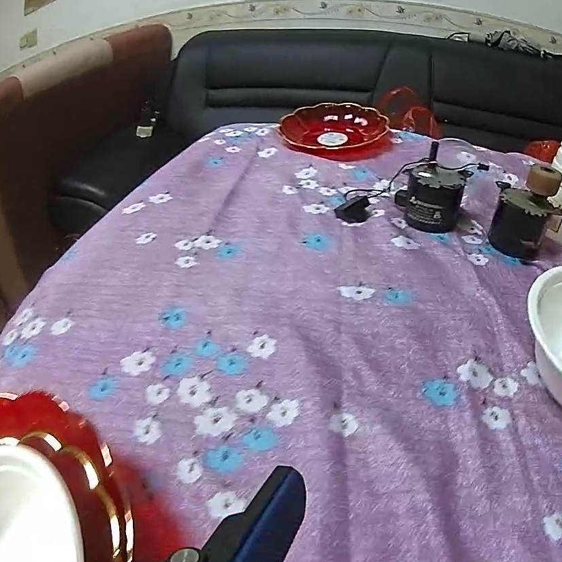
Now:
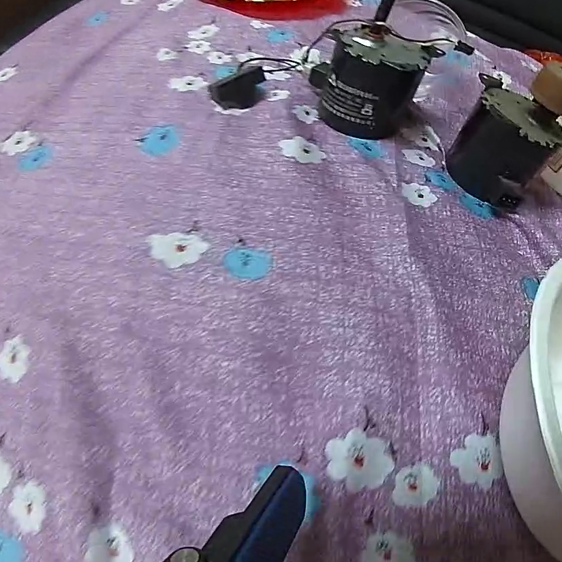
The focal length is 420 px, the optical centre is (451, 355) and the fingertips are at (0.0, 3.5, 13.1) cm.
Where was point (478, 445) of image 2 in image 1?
[534, 366]
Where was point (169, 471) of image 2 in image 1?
[376, 386]
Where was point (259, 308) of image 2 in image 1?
[410, 315]
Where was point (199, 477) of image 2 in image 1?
[392, 388]
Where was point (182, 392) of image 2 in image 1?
[377, 353]
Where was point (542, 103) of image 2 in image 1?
[534, 192]
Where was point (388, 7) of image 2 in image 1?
[435, 150]
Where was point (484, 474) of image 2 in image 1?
[541, 380]
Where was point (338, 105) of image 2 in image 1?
[419, 214]
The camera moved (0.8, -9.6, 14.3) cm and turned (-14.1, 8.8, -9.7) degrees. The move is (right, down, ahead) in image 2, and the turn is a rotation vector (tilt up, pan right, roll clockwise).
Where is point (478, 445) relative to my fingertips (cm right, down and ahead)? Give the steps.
Match in image 1: (534, 366)
Lens distortion: small
Corrected for the turn = (534, 366) rotated by (14.1, -8.8, 9.7) degrees = (475, 271)
Disparity in y = 271 - 445 = -174 px
Pixels from centre = 271 - 355 = -84 px
Depth = (focal length · move down - pixels from centre · move ahead) / disparity = (420 · (-9.6) - (-84) · 14.3) / (-174) = (-4032 - (-1201.2)) / (-174) = -2830.8 / (-174) = 16.3 cm
Right of the camera = (x - centre x) · depth / focal length = (478 - 451) · 16.3 / 420 = 1.0 cm
Down from the camera = (y - centre y) · depth / focal length = (445 - 355) · 16.3 / 420 = 3.5 cm
Offset = (right, down, depth) - fingertips = (1.0, 3.5, 16.3) - (0.0, 3.5, 13.1) = (1.0, 0.0, 3.2) cm
Would the fingertips close on that exact spot? no
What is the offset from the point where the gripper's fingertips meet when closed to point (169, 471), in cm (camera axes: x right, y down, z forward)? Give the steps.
Match in image 1: (376, 386)
Lens distortion: too large to triangulate
Depth by eye ≈ 11.4 cm
Right of the camera ≈ -9.5 cm
Down from the camera ≈ 3.9 cm
Offset = (right, down, depth) - fingertips = (-9.5, 3.9, 11.4) - (0.0, 3.5, 13.1) = (-9.5, 0.4, -1.7) cm
Would the fingertips close on that exact spot? no
